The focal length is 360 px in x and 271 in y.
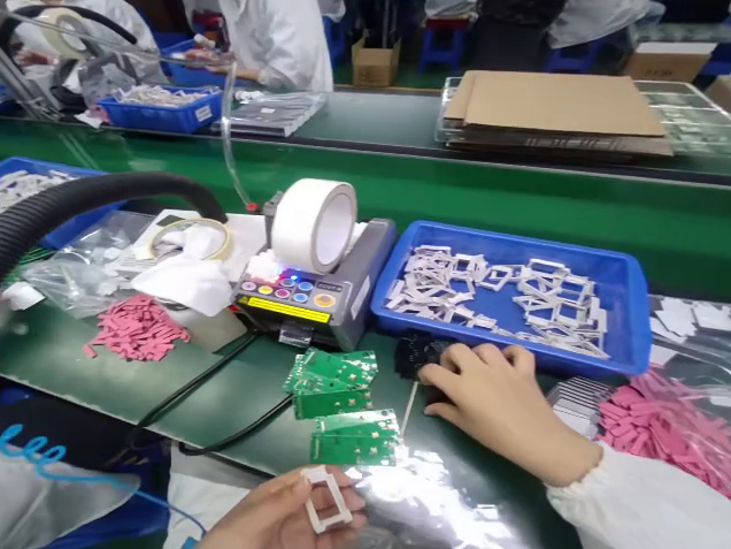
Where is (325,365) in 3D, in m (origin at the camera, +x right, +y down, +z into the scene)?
(-0.044, 0.129, 0.380)

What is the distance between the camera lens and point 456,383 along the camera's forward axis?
0.302m

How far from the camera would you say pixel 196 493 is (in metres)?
0.430

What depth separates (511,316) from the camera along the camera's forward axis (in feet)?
1.427

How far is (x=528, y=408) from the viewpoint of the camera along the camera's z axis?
0.285 m

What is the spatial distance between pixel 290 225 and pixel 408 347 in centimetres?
21.9

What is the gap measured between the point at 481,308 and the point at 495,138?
0.478 metres

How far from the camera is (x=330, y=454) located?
1.082 ft

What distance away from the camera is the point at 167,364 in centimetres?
39.5

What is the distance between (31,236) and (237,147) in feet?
2.387

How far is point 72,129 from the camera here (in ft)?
2.997

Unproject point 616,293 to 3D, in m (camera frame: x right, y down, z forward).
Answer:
(0.268, 0.027, 0.419)

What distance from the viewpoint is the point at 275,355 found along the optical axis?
0.437 meters

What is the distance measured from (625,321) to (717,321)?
114 mm

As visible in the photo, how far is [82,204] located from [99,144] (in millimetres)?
1193

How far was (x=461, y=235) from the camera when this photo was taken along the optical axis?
455 mm

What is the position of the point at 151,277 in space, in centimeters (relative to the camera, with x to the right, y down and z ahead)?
(-20.1, 0.4, 31.5)
